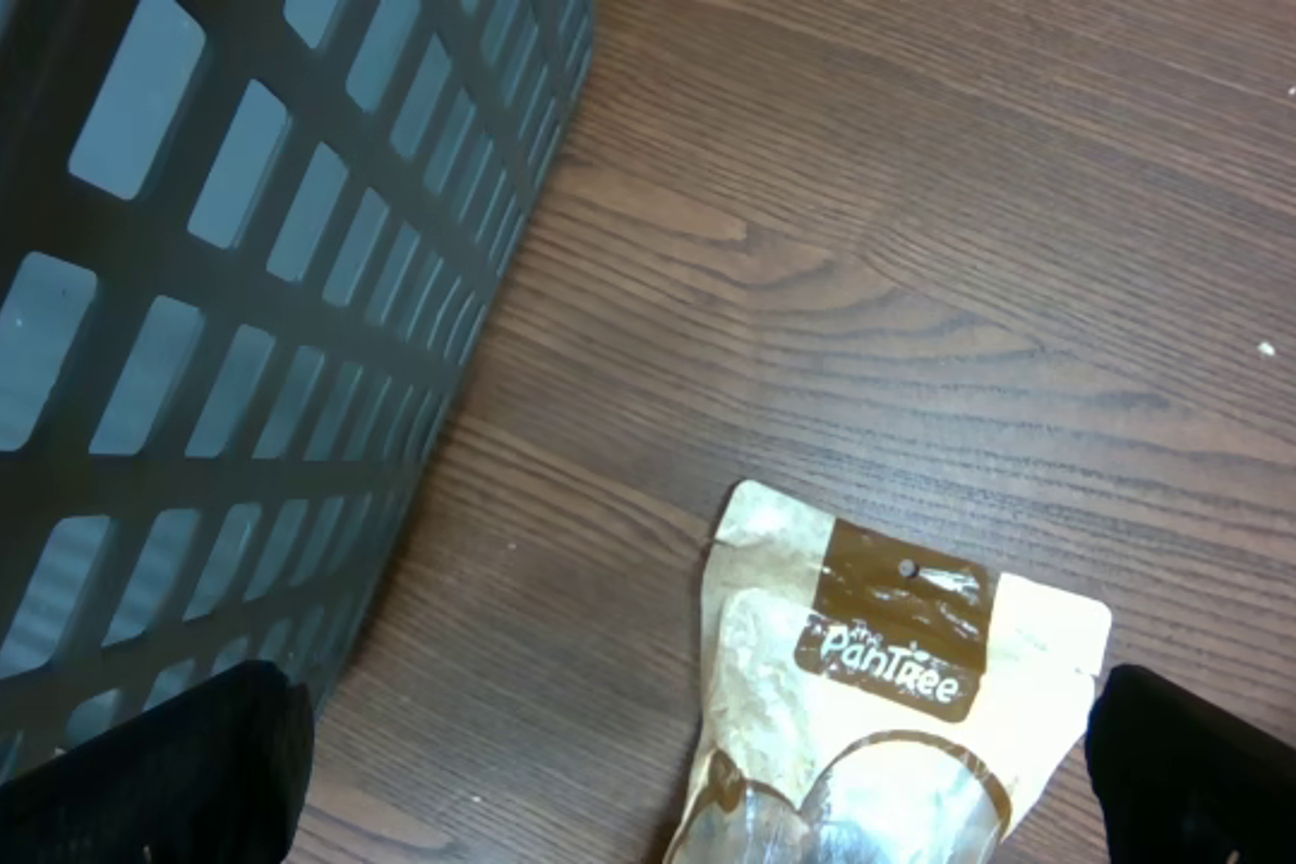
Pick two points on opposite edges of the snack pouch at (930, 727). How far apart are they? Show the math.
Real size ~ 14.4 cm
Edges: (702, 670), (1060, 760)
Size in pixels = sqrt((1060 - 702)**2 + (760 - 670)**2) = 369 px
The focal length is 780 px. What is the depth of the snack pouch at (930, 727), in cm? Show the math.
Distance from the camera = focal length * real size / size in pixels = 780 * 14.4 / 369 = 30.4 cm
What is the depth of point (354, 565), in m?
0.260
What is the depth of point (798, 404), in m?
0.329
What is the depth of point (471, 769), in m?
0.323
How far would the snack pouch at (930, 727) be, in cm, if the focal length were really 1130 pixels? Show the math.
Distance from the camera = focal length * real size / size in pixels = 1130 * 14.4 / 369 = 44.1 cm
